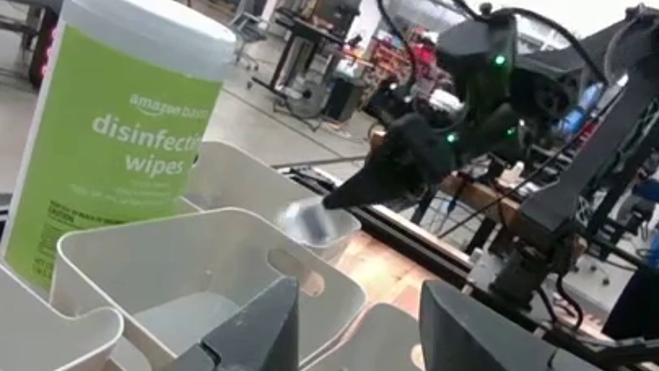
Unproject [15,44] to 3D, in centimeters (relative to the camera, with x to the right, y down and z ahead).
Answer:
(-231.2, -103.4, 386.6)

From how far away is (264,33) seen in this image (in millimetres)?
4979

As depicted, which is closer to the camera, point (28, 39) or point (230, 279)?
point (230, 279)

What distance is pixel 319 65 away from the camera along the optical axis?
5.026 m

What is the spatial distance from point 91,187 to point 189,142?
0.222 ft

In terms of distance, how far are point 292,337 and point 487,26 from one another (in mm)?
454

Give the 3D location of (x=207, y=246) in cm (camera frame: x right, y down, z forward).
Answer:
(-9.9, 5.0, 42.4)

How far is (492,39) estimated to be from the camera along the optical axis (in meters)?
0.468

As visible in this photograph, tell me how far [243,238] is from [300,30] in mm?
4723

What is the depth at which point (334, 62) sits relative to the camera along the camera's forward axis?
16.316ft

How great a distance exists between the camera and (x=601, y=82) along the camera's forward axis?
1.883 feet

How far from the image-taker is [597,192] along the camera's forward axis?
2.297 ft

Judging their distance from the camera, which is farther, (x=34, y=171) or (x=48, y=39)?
(x=48, y=39)

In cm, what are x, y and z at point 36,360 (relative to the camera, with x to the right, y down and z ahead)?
(-15.6, 9.3, 27.0)

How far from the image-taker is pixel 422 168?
457mm

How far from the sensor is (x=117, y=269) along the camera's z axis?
342mm

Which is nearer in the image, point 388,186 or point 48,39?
point 388,186

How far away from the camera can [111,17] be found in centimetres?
29.3

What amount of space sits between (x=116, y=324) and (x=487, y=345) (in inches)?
8.28

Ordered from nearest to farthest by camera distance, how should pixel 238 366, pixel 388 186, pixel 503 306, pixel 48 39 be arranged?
pixel 238 366 → pixel 388 186 → pixel 503 306 → pixel 48 39

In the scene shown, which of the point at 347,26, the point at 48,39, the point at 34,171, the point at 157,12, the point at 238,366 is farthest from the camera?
the point at 347,26

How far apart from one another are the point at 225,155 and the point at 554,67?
356 millimetres

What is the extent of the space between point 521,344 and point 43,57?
3952 millimetres
